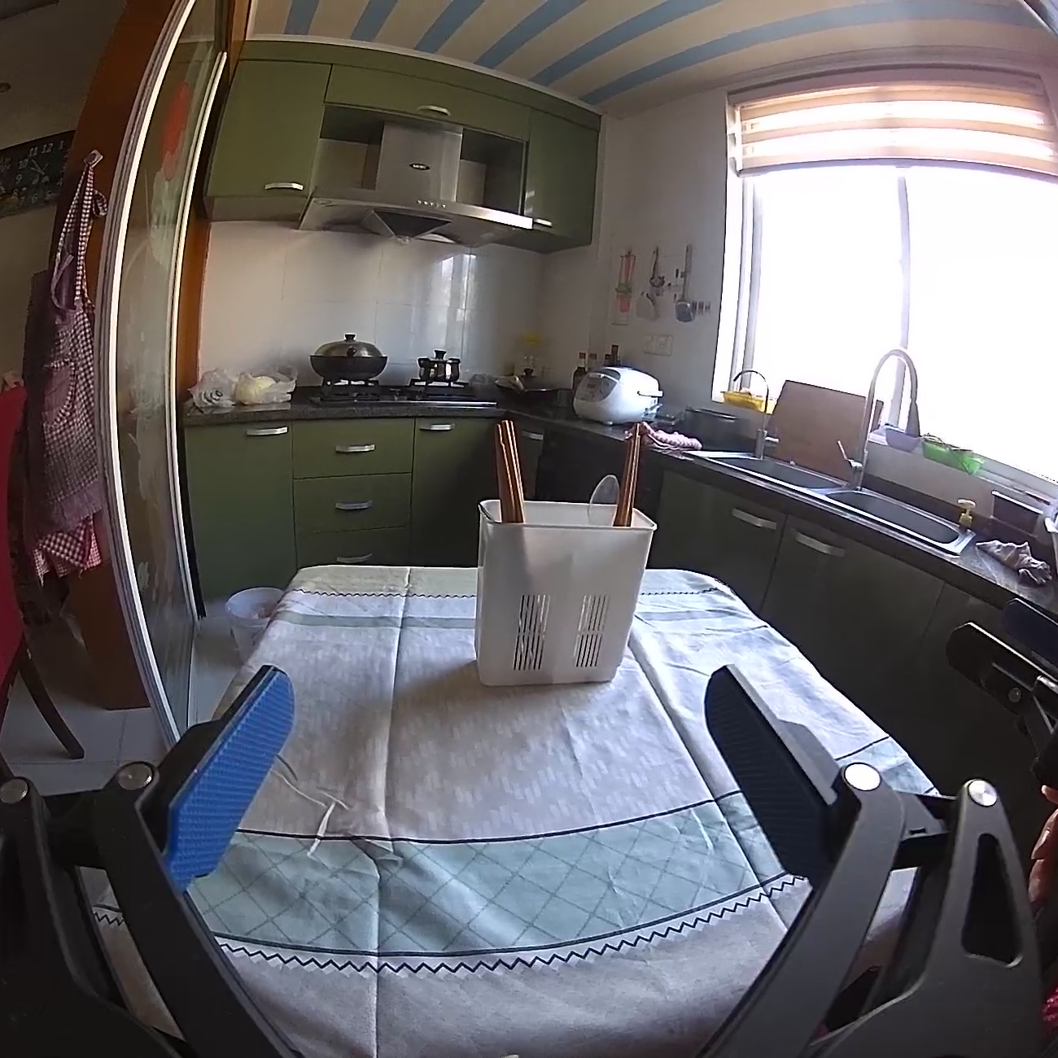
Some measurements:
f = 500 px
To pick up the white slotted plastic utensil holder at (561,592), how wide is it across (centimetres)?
13.8 centimetres
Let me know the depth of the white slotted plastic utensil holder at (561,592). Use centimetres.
40.9 centimetres
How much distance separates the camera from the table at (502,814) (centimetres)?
30.0 centimetres
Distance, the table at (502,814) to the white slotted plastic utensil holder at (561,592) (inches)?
7.3 inches
